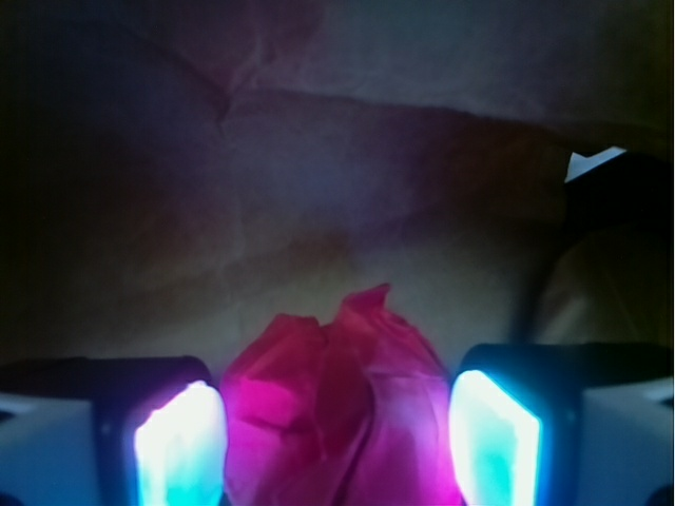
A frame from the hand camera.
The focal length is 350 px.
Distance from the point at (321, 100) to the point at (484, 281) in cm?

roughly 6.6 centimetres

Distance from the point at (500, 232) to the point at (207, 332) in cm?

roughly 8.2 centimetres

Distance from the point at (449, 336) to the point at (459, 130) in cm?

roughly 5.6 centimetres

